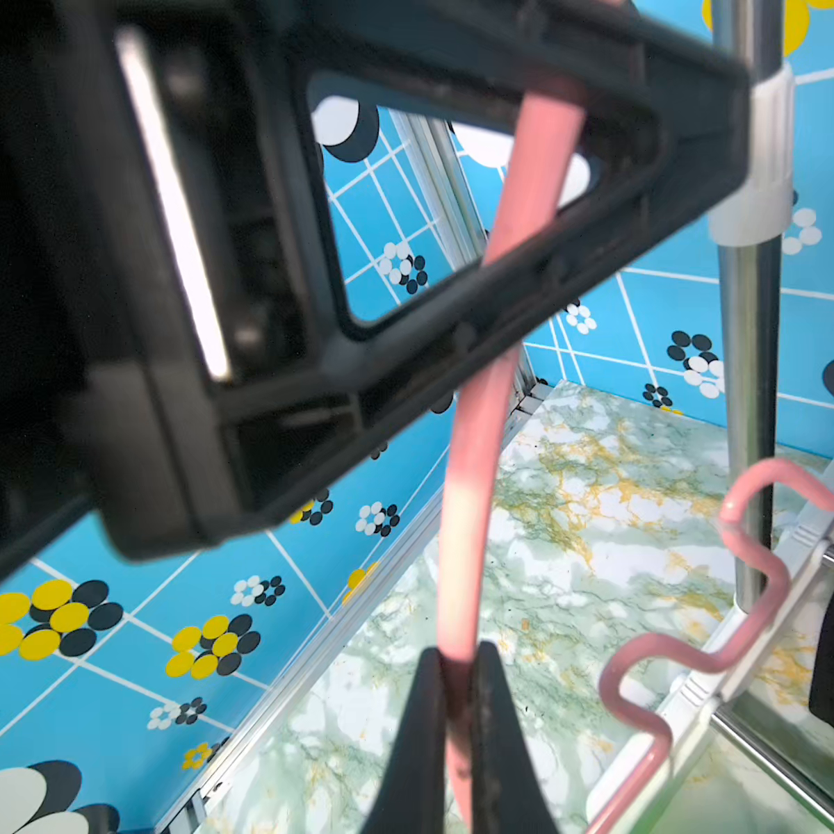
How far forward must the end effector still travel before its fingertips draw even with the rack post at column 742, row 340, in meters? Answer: 0.14
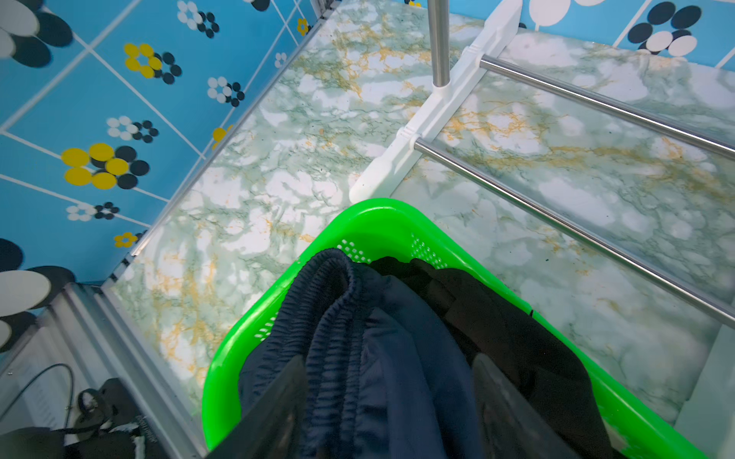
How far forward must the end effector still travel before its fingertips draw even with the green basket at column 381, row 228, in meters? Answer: 0.19
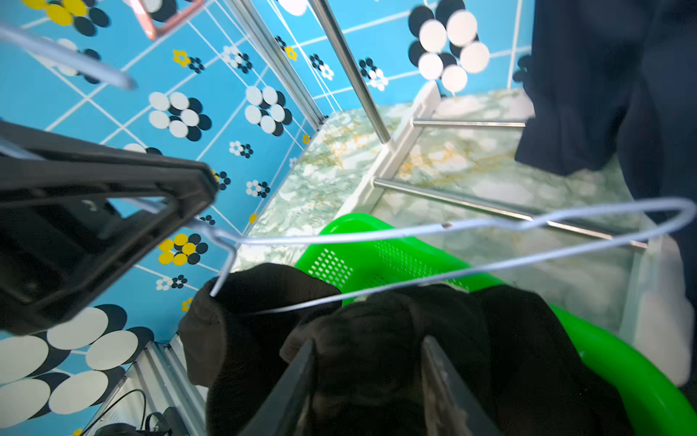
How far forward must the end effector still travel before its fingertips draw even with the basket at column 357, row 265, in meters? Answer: 0.26
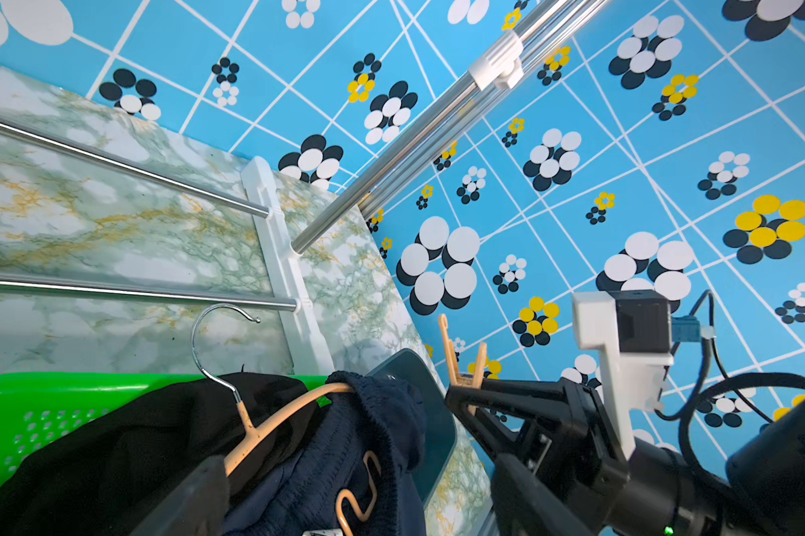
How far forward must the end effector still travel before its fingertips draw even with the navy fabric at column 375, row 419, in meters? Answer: 0.15
